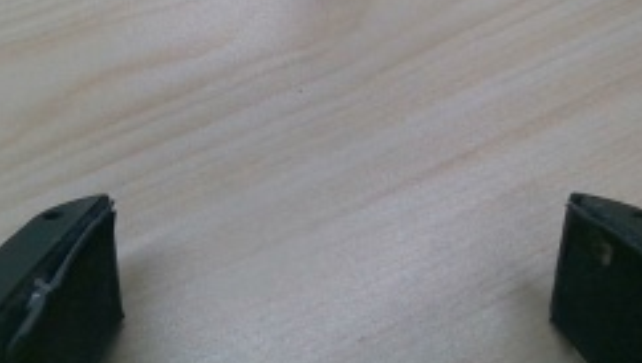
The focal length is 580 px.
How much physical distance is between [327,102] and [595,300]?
0.066 meters

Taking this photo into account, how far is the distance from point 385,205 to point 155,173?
4.7cm

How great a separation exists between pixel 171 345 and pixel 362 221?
0.139 ft

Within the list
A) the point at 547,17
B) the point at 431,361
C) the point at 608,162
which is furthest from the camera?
the point at 547,17

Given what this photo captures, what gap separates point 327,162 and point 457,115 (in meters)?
0.031

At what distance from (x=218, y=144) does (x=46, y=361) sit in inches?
2.46

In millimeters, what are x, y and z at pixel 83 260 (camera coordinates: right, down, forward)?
(-32, 11, 75)

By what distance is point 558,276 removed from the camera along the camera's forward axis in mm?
94

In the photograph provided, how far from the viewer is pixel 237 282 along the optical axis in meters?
0.105

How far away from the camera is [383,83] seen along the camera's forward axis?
130mm

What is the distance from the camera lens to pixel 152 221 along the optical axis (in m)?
0.110

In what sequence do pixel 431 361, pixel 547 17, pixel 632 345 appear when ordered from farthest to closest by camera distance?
1. pixel 547 17
2. pixel 431 361
3. pixel 632 345

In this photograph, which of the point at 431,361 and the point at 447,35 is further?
the point at 447,35

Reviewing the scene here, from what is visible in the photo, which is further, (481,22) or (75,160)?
(481,22)

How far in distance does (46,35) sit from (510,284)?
115 millimetres

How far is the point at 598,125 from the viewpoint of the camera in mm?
128

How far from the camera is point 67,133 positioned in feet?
0.389

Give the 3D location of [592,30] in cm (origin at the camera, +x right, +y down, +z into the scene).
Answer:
(6.5, -3.6, 14.2)

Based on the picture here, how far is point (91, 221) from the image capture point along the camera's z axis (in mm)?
81

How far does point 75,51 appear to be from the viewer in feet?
0.425

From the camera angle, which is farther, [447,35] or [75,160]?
[447,35]

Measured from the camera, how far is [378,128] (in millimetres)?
124

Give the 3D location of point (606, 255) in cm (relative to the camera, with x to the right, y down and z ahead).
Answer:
(3.9, 1.0, 8.1)
